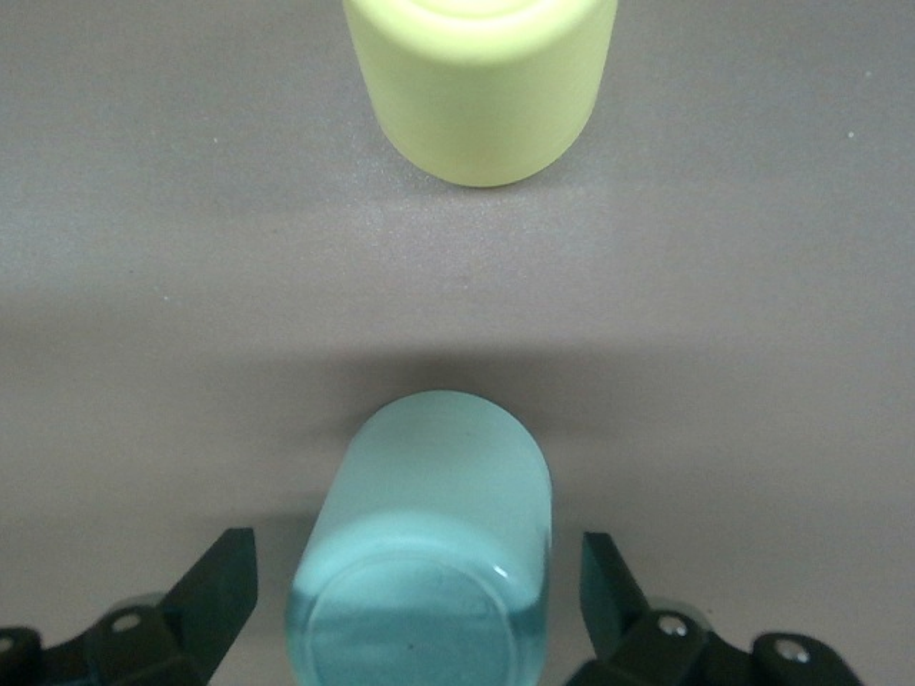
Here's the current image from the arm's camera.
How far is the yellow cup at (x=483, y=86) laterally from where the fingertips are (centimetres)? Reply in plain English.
I'd say 1.5 cm right.
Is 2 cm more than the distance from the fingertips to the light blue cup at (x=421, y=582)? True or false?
False.
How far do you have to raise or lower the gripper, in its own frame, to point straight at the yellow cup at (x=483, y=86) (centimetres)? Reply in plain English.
11.8 cm up in the tool frame.
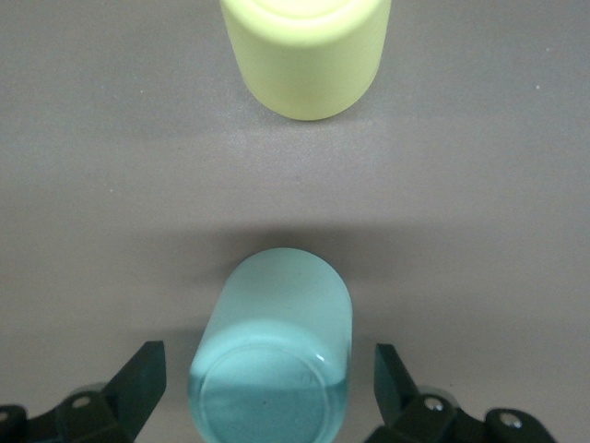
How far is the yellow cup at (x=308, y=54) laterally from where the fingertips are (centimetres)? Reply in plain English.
I'd say 1.4 cm right.
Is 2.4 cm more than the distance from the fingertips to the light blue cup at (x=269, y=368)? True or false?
False.
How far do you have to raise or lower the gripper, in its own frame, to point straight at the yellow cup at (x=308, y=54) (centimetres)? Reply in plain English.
12.0 cm up in the tool frame.
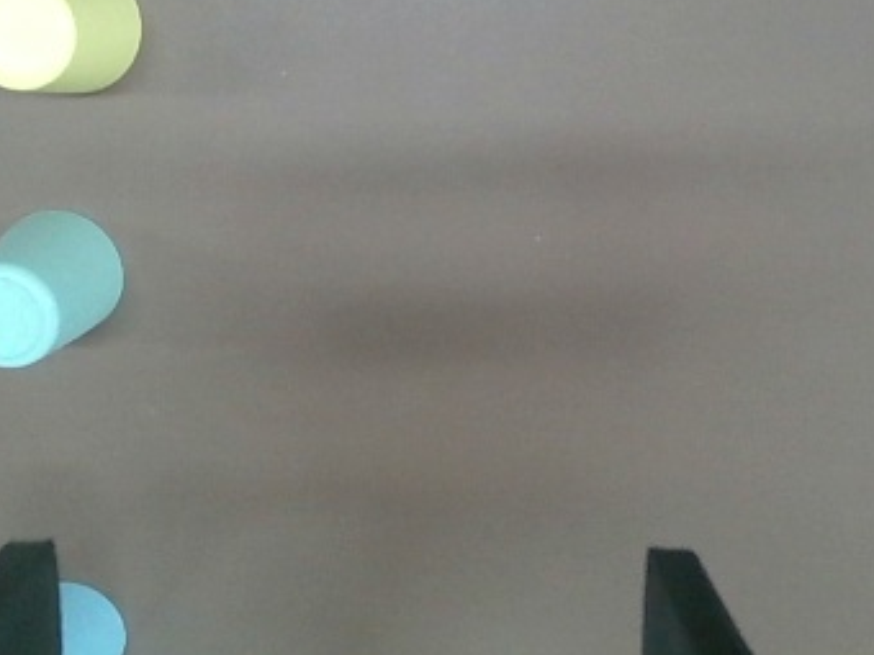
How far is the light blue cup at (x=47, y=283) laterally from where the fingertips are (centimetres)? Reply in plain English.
I'd say 18.2 cm left.
